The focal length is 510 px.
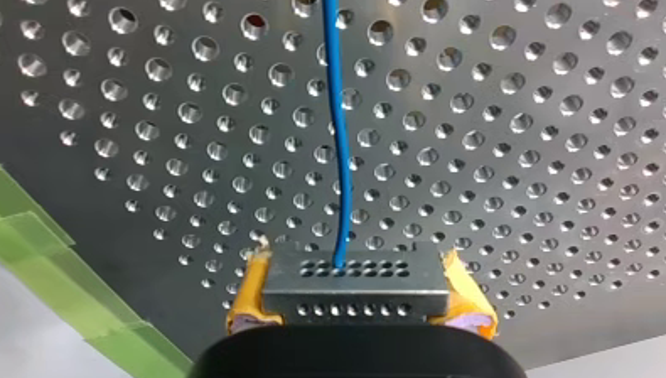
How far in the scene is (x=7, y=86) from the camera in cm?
19.3

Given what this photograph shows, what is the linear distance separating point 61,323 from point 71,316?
1.1 centimetres

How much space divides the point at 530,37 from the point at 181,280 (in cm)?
20.0

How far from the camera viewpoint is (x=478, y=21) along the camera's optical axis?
0.601 ft

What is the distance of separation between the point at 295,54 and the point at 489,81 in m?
0.08

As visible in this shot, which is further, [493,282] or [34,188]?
[493,282]

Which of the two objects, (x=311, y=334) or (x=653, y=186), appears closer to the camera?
(x=311, y=334)

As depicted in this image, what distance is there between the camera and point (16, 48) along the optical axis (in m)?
0.18

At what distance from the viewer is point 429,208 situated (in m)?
0.24

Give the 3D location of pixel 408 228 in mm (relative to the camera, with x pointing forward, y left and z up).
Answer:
(252, -38, -20)

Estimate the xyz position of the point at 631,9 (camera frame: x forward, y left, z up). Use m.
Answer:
(0.181, -0.107, 0.064)

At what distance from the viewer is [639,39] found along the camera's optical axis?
0.619ft

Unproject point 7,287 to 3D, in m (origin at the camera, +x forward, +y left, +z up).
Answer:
(0.268, 0.169, -0.051)

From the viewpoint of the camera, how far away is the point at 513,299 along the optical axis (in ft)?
0.94

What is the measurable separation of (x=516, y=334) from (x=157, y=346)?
0.22m

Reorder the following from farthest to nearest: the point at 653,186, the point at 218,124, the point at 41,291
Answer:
1. the point at 41,291
2. the point at 653,186
3. the point at 218,124

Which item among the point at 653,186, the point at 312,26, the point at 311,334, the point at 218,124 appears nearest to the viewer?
the point at 311,334

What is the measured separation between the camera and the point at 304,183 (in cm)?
22.7

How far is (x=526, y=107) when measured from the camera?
0.675ft

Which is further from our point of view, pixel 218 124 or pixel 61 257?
pixel 61 257

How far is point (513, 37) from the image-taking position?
188 millimetres

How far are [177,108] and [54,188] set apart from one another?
0.235 ft

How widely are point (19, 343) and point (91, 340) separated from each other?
0.146ft
